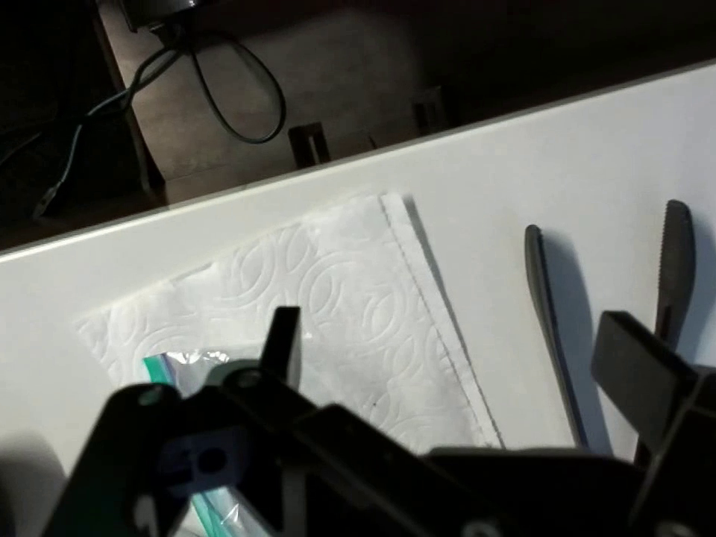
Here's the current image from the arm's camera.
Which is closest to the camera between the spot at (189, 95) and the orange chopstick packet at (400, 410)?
I can't see the orange chopstick packet here.

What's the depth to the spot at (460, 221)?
Around 28.4 cm.

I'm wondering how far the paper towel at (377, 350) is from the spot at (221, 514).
Around 12.8 cm.

